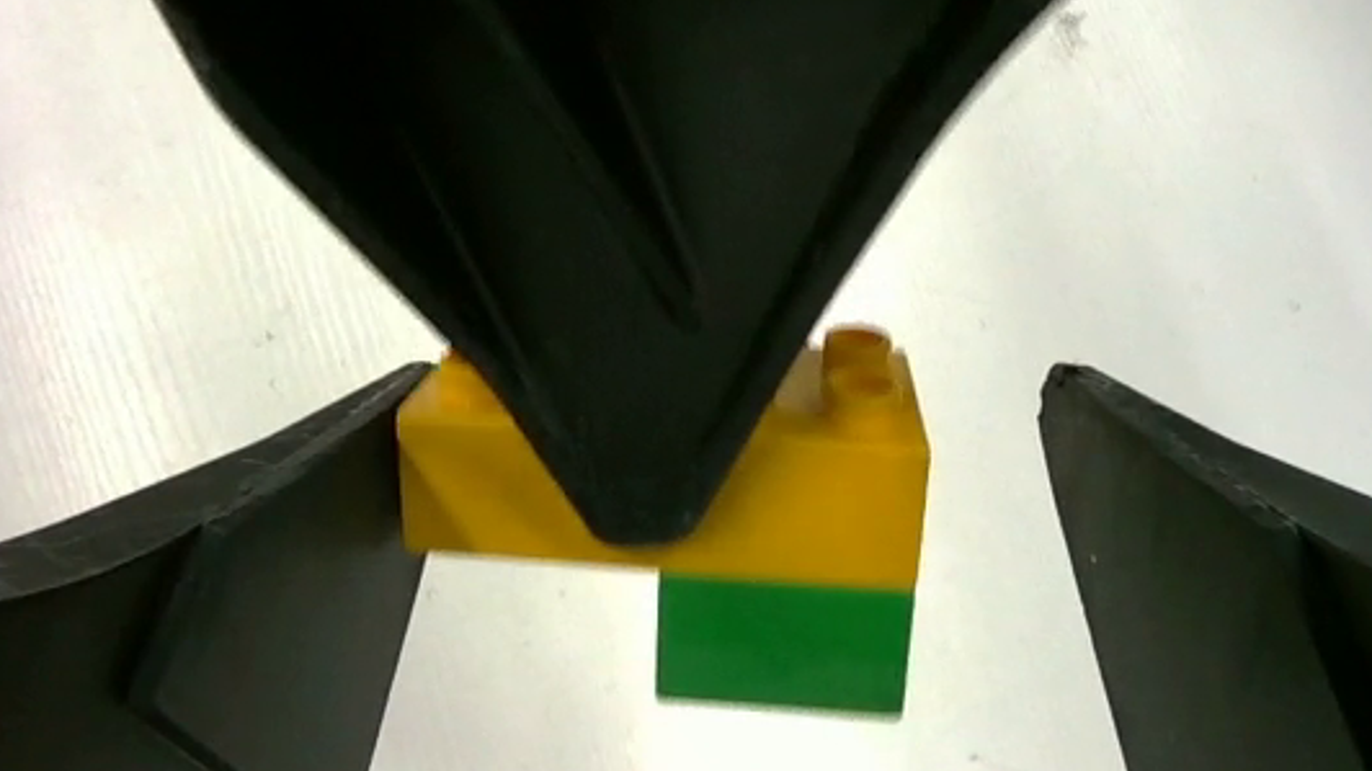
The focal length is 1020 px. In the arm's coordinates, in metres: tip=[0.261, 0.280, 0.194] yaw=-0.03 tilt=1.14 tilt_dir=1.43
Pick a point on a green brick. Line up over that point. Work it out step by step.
Green brick: at (782, 645)
Going straight down, the gripper lands at: (741, 385)
Error right in the image: about -0.001 m
Error up in the image: about -0.033 m
Image right, in the arm's axes = (cos(yaw), sin(yaw)) = (cos(-0.03), sin(-0.03)) = (1.000, -0.030)
Image up, in the arm's axes = (-sin(yaw), cos(yaw)) = (0.030, 1.000)
Move = error right * image right + error up * image up = -0.001 * (1.000, -0.030) + (-0.033) * (0.030, 1.000) = (-0.002, -0.033) m
New position = tip + move = (0.261, 0.280) + (-0.002, -0.033) = (0.259, 0.247) m
Distance to move = sqrt((-0.002)^2 + (-0.033)^2) = 0.033 m
Lined up already (within 0.02 m)? 0.033 >= 0.02, so no
